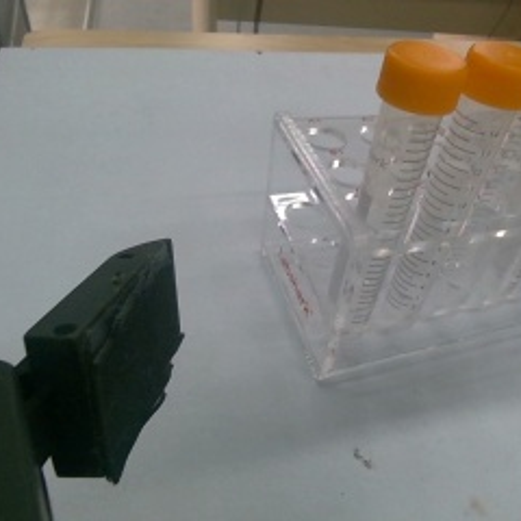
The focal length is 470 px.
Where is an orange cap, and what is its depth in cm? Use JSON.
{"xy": [420, 79], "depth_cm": 11.0}
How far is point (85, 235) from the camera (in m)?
0.226
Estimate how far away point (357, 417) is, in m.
0.177
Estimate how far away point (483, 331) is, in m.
0.212
